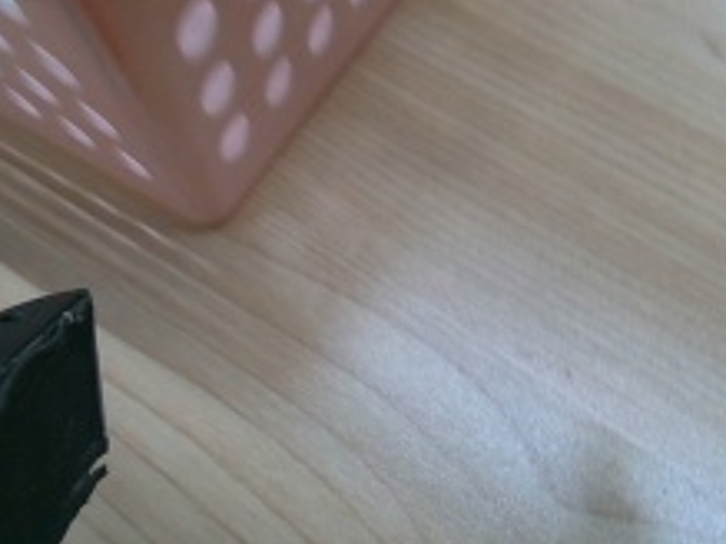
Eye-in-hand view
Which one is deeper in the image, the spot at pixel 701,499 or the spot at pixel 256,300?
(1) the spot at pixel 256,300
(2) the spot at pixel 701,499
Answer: (1) the spot at pixel 256,300
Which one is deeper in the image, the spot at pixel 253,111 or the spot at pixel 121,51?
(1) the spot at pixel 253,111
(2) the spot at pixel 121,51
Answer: (1) the spot at pixel 253,111
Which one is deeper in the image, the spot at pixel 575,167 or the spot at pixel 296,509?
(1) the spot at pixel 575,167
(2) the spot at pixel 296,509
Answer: (1) the spot at pixel 575,167
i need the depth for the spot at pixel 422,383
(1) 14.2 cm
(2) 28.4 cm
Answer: (1) 14.2 cm
